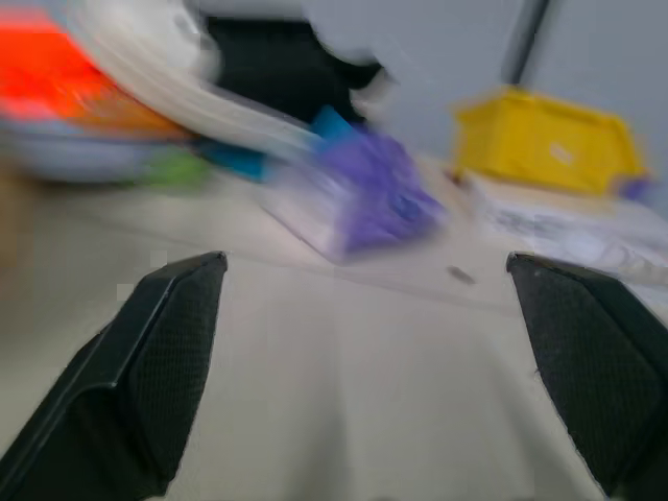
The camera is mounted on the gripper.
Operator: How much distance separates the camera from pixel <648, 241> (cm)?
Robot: 39.2 centimeters
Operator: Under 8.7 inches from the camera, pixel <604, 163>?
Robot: No
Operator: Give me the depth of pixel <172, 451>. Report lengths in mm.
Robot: 68 millimeters
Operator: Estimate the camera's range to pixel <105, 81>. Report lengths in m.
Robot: 0.339 meters
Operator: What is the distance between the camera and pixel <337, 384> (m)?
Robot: 0.173 meters
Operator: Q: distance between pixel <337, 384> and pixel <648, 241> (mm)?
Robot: 380 millimeters
